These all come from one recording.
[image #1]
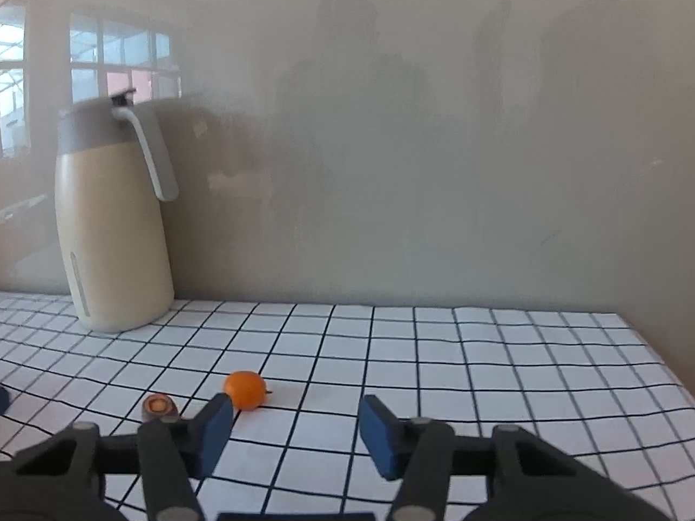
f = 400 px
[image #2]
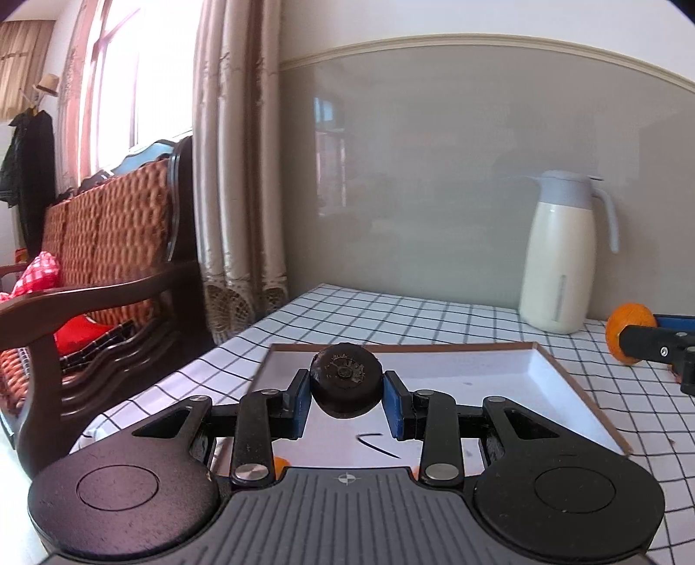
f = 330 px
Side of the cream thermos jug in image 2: right.
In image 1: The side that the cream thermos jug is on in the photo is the left.
